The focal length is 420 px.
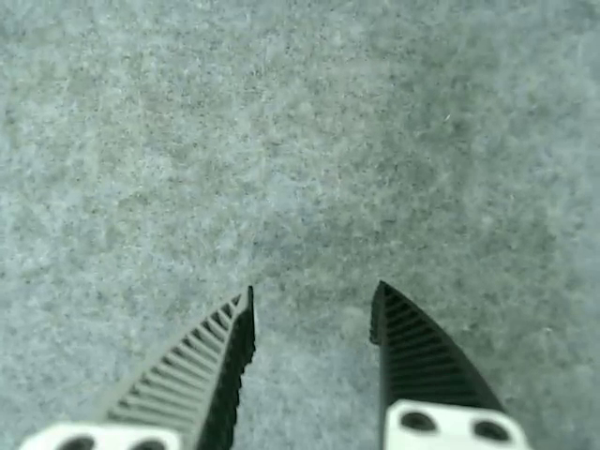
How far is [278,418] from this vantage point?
14.9 centimetres

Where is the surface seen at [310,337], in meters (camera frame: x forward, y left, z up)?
(0.151, -0.004, -0.040)

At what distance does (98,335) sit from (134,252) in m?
0.031

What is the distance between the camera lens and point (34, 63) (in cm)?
16.4

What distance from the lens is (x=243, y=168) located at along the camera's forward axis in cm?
15.9

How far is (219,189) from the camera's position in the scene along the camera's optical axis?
0.158 metres

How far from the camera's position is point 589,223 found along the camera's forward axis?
15.5cm

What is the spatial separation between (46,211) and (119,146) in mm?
36

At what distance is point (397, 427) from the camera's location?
0.072 m

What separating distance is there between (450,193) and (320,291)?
2.37 inches

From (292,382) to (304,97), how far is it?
0.105 meters

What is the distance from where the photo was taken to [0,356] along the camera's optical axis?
151 mm

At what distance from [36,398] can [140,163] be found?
92 millimetres

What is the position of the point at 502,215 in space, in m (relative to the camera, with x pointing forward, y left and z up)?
(0.156, -0.075, 0.004)

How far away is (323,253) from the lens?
15.5 centimetres

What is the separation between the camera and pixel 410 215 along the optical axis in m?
0.156

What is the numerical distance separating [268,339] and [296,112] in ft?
0.279

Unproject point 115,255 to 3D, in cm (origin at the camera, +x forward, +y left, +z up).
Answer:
(15.5, 6.7, -1.1)
